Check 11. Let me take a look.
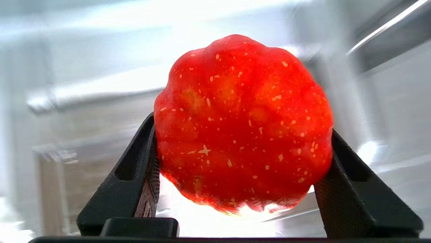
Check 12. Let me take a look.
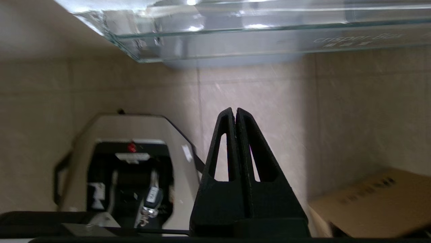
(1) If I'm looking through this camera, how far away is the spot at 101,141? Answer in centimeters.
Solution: Approx. 91.2cm.
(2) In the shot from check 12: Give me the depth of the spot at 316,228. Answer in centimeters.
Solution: Approx. 114.6cm.
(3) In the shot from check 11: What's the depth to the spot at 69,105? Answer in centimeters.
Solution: Approx. 35.5cm.
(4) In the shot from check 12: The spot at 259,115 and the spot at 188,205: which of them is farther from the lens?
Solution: The spot at 259,115.
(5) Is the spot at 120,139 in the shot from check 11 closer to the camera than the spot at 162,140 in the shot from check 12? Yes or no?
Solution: Yes.
